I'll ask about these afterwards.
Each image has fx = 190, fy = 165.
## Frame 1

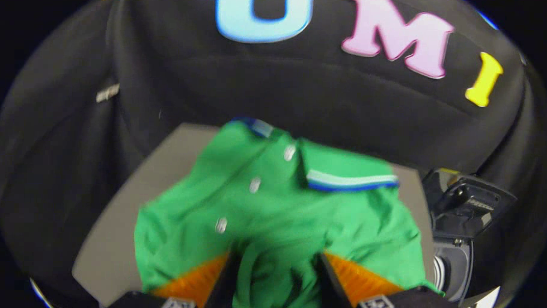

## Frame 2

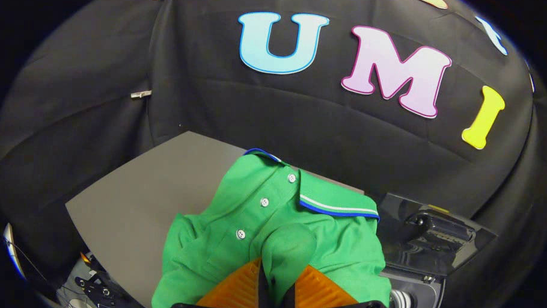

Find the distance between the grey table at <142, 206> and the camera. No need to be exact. 247 millimeters.
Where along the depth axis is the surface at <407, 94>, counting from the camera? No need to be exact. 564 millimeters.
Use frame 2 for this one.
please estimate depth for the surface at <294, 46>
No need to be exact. 628 millimeters.
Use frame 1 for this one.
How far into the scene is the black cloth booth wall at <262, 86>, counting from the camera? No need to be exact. 686 millimeters.
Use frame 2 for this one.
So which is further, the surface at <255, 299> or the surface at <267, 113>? The surface at <267, 113>.
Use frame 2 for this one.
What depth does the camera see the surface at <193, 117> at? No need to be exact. 954 millimeters.
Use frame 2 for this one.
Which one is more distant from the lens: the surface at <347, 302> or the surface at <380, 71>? The surface at <380, 71>.
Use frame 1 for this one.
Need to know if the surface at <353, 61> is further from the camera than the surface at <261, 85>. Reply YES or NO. NO.
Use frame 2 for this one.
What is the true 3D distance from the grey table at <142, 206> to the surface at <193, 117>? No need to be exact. 804 millimeters.
